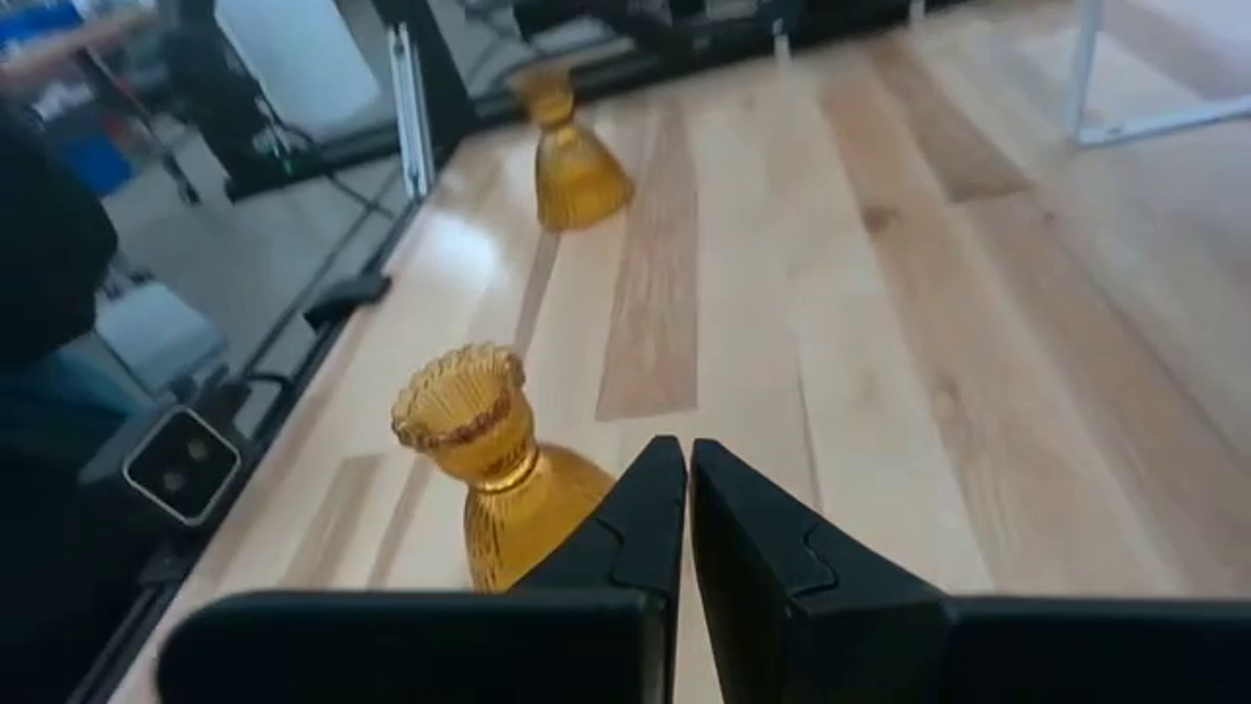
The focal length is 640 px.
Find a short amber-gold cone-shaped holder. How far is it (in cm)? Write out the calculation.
Position in the image: (583, 186)
Opposite edges: (558, 66), (589, 223)
Size in the image = √((589 − 558)² + (223 − 66)²) = 160 px
True size ≈ 9.7 cm
Distance from the camera = focal length × true size / size in the image = 640 × 9.7 / 160 = 38.8 cm
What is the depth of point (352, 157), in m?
0.637
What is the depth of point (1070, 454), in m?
0.203
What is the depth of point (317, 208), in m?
0.622
